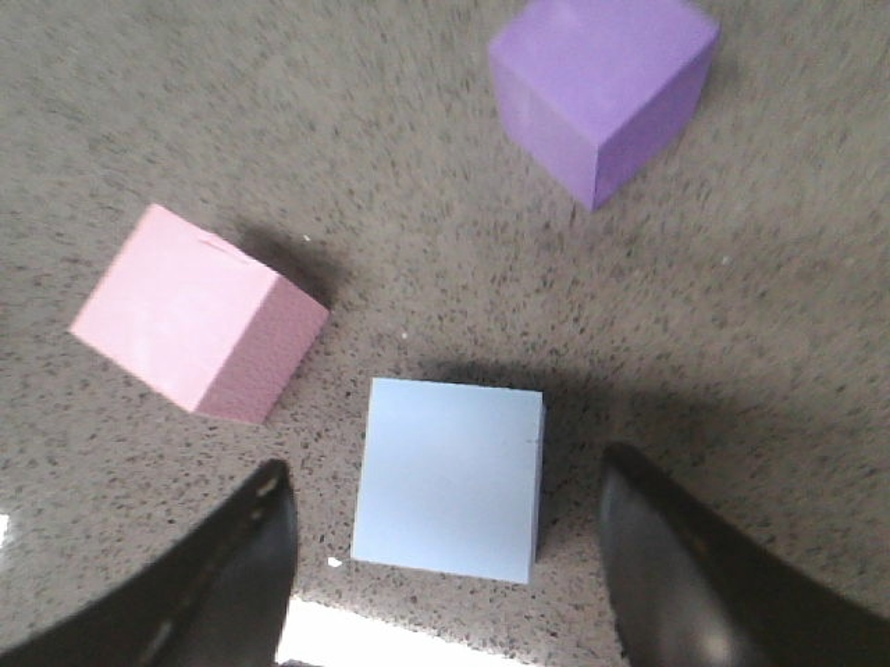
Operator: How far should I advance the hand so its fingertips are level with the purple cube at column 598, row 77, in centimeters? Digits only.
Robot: 16.6
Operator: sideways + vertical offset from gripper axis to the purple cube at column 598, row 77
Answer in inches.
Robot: 2.1 to the right, 2.6 up
